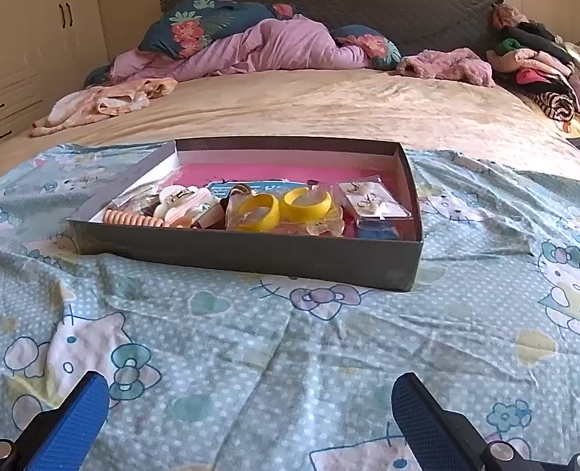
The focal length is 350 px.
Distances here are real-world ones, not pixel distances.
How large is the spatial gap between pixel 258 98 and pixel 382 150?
0.563 metres

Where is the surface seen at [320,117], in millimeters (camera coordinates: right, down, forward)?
(63, -235, 669)

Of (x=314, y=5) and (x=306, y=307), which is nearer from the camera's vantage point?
(x=306, y=307)

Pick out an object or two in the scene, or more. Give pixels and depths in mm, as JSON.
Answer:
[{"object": "shallow box", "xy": [253, 252], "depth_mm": 252}]

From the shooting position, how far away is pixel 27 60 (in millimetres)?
1733

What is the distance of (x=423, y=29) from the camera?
1.646m

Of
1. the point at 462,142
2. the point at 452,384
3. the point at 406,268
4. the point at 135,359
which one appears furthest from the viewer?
the point at 462,142

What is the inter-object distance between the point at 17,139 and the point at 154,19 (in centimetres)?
181.5

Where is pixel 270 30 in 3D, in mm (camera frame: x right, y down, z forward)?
(-60, -920, 1380)

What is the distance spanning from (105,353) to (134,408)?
0.054 m

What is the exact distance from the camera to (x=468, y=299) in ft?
0.738

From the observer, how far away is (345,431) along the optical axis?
0.526 feet

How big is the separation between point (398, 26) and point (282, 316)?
202.9cm

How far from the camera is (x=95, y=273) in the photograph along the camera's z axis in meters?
0.263

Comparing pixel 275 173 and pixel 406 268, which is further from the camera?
pixel 275 173

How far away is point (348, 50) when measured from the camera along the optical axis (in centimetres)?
140.6

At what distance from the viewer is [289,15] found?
5.427 feet

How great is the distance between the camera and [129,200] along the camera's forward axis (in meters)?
0.309
